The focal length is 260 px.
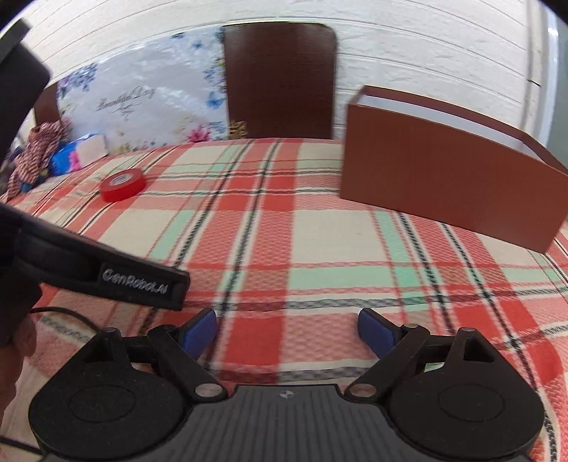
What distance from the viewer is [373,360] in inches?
5.22

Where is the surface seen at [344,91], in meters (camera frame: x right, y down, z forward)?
(0.109, -0.308, 0.441)

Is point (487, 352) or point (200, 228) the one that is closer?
point (487, 352)

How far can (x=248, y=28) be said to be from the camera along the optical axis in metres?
0.354

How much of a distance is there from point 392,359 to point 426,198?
0.222m

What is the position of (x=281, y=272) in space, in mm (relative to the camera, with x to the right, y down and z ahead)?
(-6, 17, 194)

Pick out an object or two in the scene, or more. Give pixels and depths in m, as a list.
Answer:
- box [451, 181]: 0.218 m
- red tape roll [123, 185]: 0.298 m

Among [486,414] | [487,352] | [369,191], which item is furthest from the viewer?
[369,191]

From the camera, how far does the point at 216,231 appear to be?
237 mm

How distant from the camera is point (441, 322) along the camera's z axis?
150 millimetres

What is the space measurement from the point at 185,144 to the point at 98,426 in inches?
20.59

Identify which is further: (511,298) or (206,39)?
(206,39)

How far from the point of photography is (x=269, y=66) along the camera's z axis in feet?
1.312

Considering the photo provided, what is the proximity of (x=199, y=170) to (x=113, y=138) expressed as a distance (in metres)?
0.348

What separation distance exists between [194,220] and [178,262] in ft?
0.206

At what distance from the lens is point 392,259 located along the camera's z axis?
203mm

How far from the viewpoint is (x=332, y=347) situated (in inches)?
5.56

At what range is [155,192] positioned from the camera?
30.9 cm
